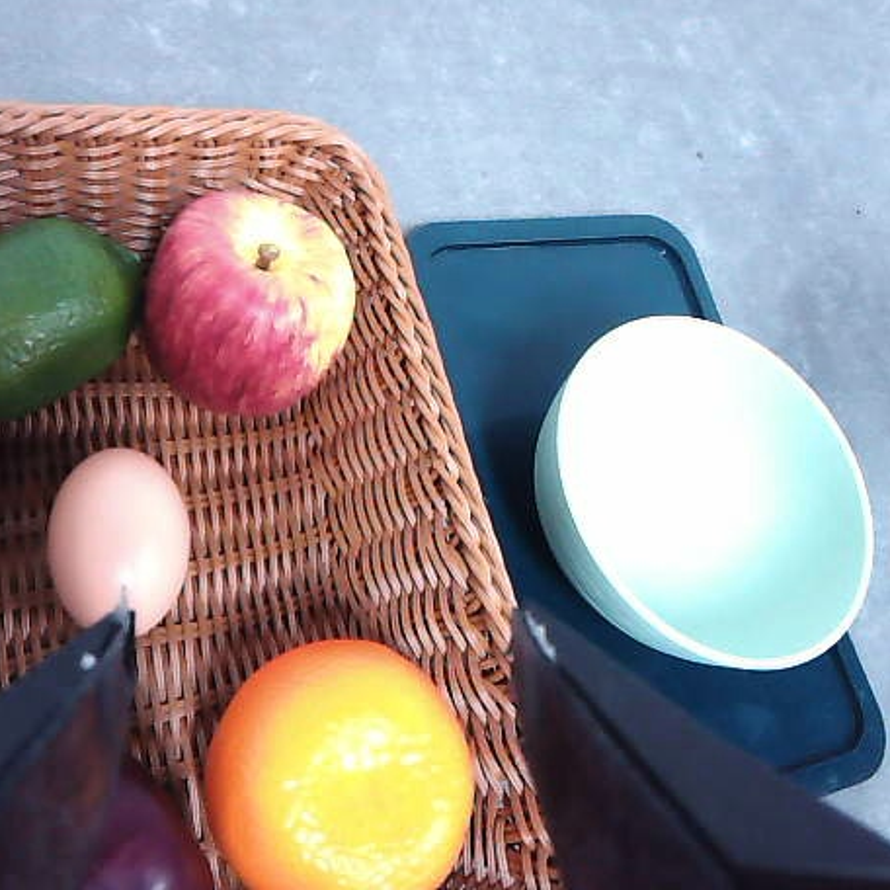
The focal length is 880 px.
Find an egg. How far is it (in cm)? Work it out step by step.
Location: (118, 529)
Edge pixels: (47, 541), (188, 541)
Size in the image = 188 − 47 = 141 px
Actual size ≈ 4.2 cm
Distance from the camera = focal length × actual size ÷ size in the image = 880 × 4.2 ÷ 141 = 26.2 cm
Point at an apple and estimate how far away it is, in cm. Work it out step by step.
Location: (252, 276)
Edge pixels: (214, 408), (283, 202)
Size in the image = √((283 − 214)² + (408 − 202)²) = 217 px
Actual size ≈ 7.4 cm
Distance from the camera = focal length × actual size ÷ size in the image = 880 × 7.4 ÷ 217 = 30.0 cm
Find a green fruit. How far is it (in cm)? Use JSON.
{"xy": [26, 315], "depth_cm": 26.9}
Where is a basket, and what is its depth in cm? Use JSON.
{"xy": [338, 518], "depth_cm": 33.0}
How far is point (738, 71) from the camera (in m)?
0.540
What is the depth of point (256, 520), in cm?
32.5
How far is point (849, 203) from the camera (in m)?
0.523
